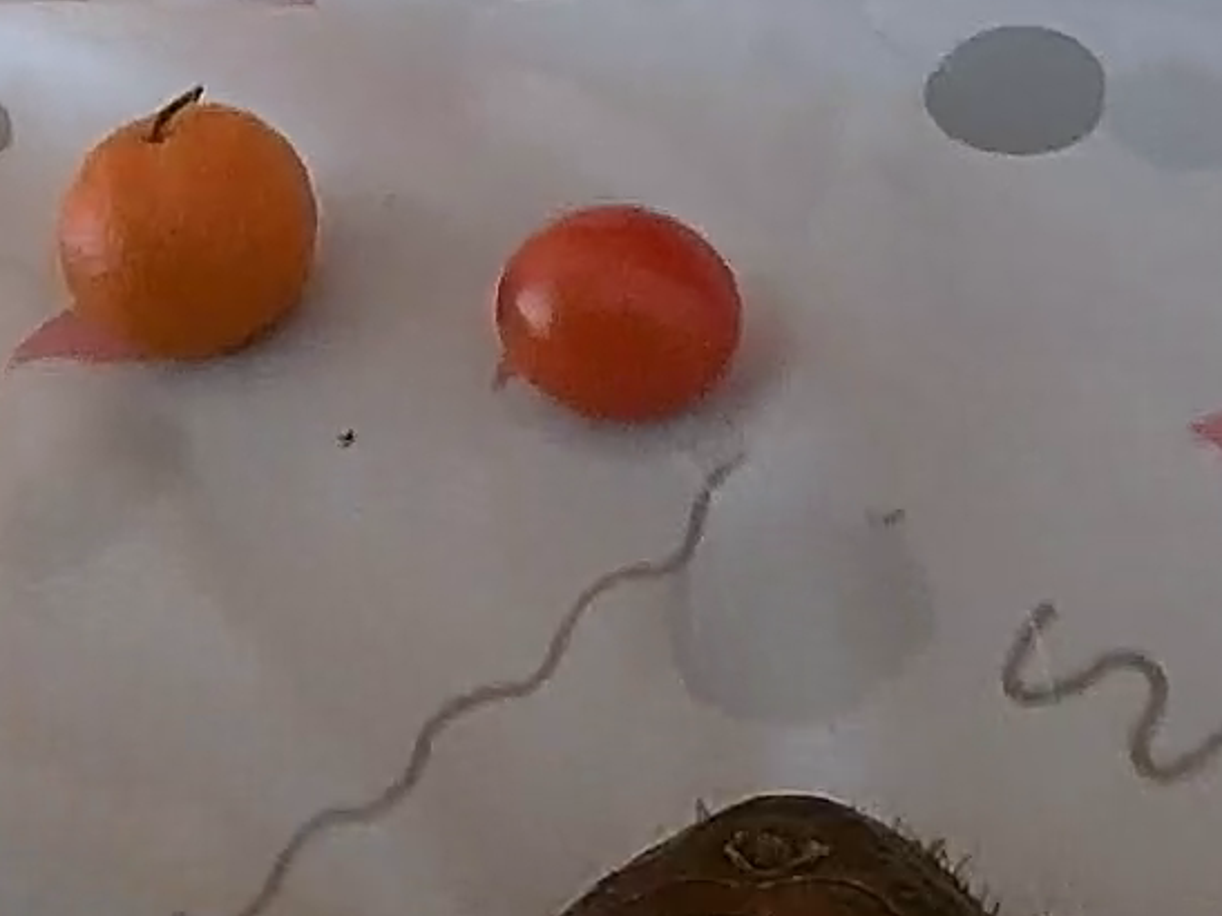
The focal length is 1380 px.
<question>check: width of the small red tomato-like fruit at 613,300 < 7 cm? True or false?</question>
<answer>True.</answer>
